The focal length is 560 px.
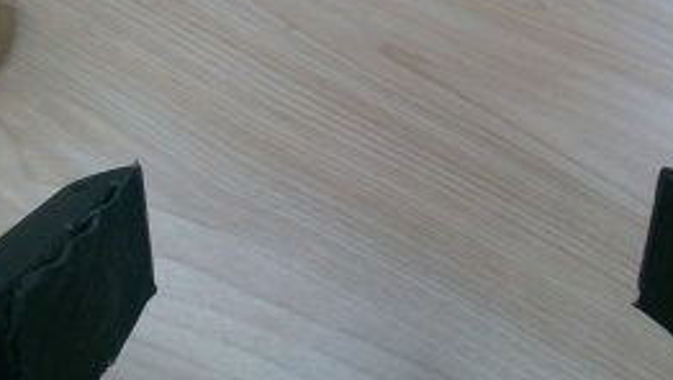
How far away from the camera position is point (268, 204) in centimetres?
17.8

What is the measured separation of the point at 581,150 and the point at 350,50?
3.62 inches

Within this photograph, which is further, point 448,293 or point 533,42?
point 533,42

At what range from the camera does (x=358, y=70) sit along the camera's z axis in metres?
0.204

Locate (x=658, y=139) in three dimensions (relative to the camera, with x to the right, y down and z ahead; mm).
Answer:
(120, -19, 204)

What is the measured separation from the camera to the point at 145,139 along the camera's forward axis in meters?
0.183

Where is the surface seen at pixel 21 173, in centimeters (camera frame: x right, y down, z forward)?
(-9.7, -0.5, 17.4)

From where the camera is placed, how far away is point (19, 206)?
0.555 feet

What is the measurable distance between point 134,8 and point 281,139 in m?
0.079

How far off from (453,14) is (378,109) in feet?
0.192

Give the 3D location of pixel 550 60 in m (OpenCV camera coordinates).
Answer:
(0.085, -0.051, 0.216)

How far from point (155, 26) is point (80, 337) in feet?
0.511

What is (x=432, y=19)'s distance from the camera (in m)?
0.219

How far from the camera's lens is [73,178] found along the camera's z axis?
17.5 cm

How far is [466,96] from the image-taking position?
0.669 feet

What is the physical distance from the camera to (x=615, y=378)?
0.164 m

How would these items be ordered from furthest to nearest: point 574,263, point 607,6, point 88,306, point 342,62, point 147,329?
point 607,6
point 342,62
point 574,263
point 147,329
point 88,306

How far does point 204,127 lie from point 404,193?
0.070m

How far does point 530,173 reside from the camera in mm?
192

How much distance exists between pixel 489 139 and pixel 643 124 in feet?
0.205

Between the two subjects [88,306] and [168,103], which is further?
[168,103]

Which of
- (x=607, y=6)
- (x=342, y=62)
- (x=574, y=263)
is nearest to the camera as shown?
(x=574, y=263)

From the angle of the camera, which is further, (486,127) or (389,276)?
(486,127)
